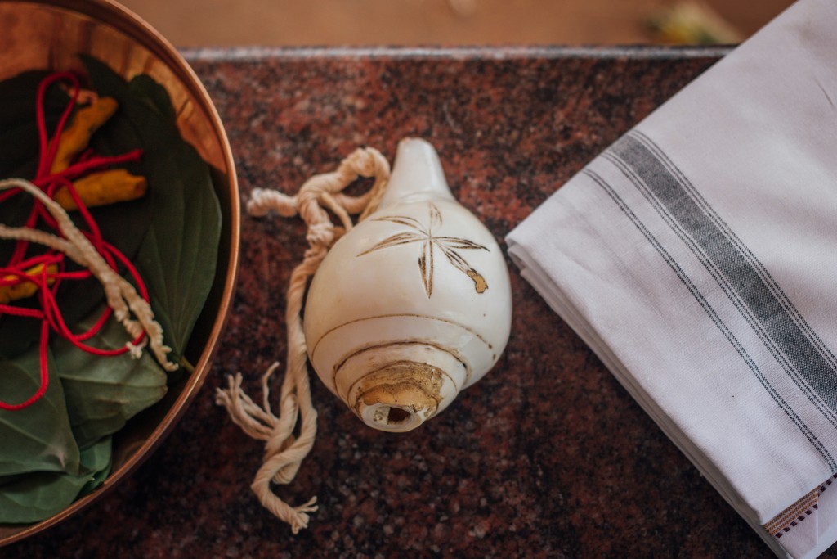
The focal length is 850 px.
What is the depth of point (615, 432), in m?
0.403
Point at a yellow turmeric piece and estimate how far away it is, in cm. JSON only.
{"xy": [103, 189], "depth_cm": 38.9}
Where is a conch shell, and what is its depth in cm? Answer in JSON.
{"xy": [409, 302], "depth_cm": 32.9}
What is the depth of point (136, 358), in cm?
37.4
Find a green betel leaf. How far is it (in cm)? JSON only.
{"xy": [172, 210], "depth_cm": 38.5}
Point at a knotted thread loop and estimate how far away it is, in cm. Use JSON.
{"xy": [295, 369], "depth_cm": 39.7}
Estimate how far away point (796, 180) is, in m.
0.367
